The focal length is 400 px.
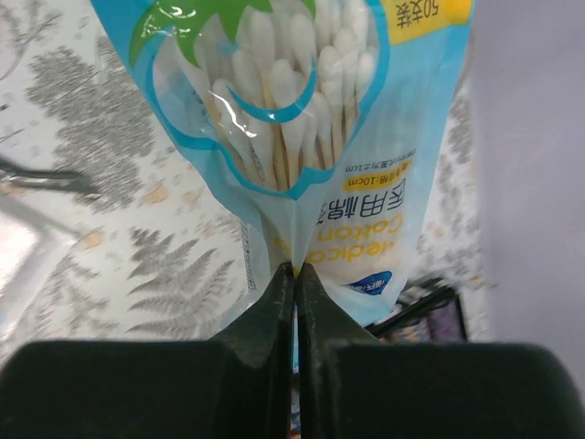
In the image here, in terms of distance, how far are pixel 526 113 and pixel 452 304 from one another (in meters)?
0.226

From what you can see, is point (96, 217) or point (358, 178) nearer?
point (358, 178)

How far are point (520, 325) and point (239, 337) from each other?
0.527 m

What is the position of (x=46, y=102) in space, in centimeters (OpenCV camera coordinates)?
(-17.5, -8.3, 28.2)

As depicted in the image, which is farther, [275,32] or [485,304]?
[485,304]

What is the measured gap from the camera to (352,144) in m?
0.114

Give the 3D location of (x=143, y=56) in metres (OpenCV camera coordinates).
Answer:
(-0.035, -0.038, 0.093)

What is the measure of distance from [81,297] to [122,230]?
5.8cm

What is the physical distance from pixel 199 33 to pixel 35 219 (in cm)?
25.6

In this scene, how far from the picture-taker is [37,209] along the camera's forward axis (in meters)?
0.284

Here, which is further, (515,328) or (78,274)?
(515,328)

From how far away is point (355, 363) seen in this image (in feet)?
0.106

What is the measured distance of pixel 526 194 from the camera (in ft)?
1.482

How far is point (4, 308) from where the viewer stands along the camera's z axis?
279 millimetres

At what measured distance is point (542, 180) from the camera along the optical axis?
0.431 m

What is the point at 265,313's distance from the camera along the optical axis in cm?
9.4

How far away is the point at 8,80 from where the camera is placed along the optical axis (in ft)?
0.892
